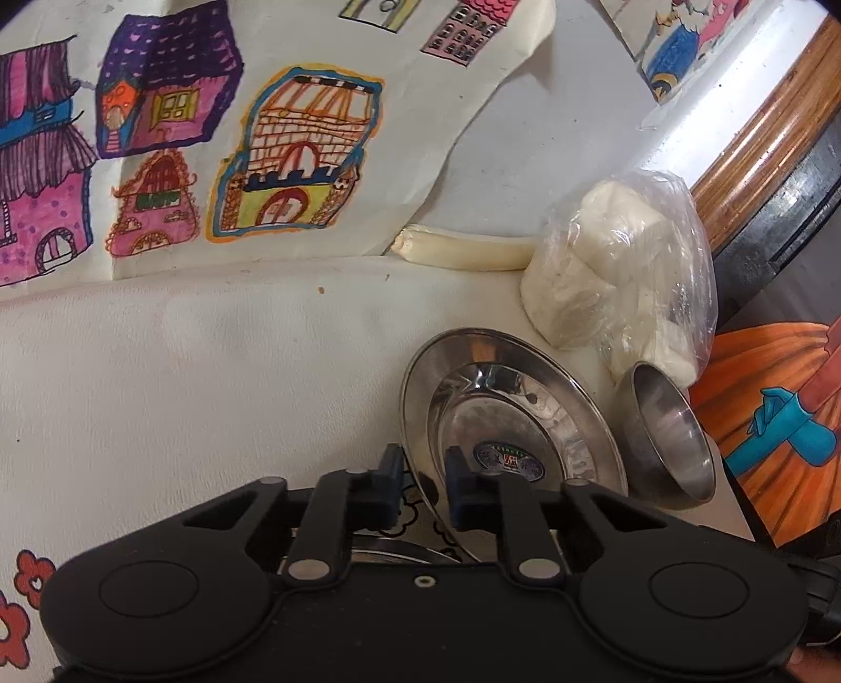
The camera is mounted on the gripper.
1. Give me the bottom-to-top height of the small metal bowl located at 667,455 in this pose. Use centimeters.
5.7
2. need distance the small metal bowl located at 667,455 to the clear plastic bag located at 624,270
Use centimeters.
15.5
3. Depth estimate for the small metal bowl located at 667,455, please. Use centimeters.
27.3
